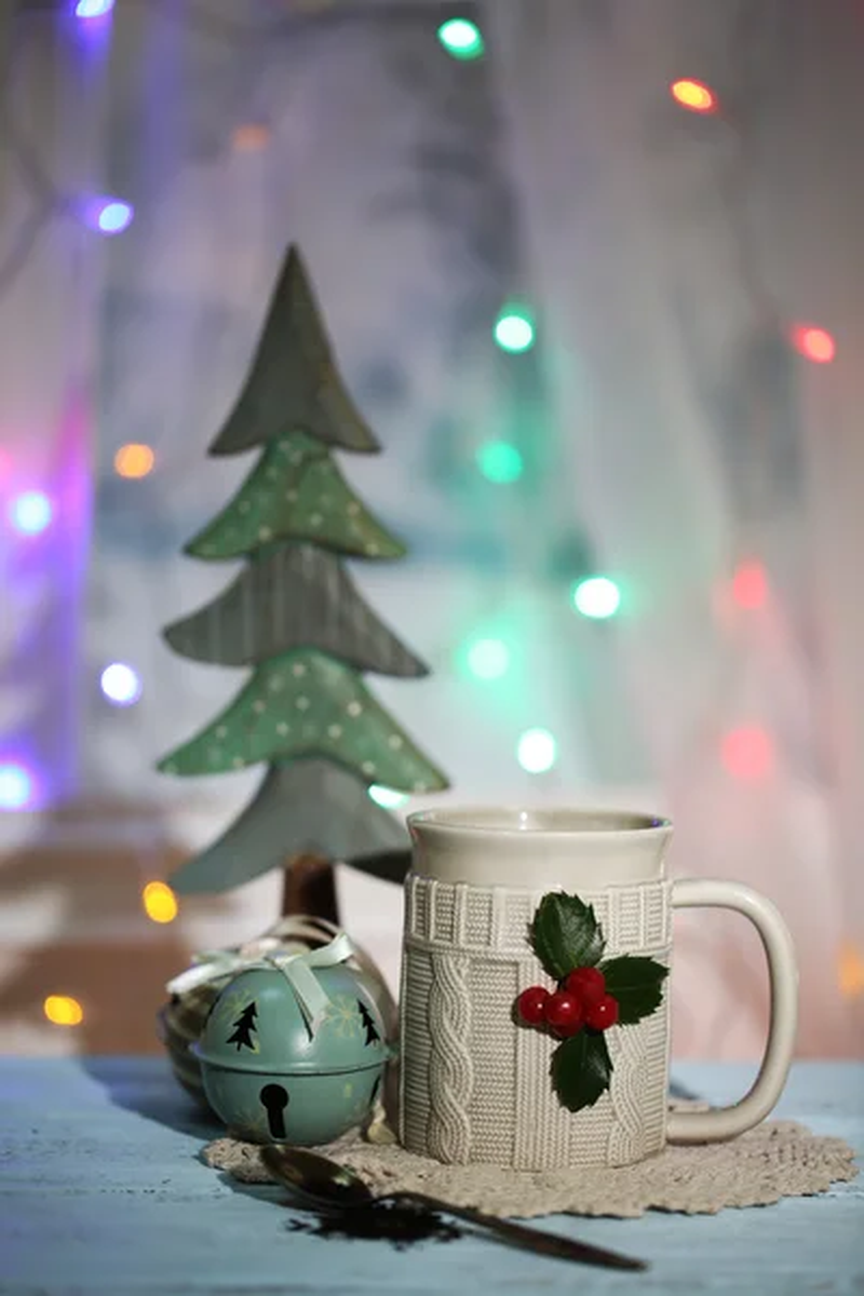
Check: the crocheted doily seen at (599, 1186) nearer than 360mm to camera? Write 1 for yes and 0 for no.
0
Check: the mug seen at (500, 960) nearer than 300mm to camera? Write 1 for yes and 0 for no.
0
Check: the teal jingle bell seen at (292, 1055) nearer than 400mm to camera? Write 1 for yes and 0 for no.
0
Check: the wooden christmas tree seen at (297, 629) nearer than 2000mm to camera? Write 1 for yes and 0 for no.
1
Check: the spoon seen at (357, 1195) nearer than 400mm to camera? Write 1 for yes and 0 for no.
0
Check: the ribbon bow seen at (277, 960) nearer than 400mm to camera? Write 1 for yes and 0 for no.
0
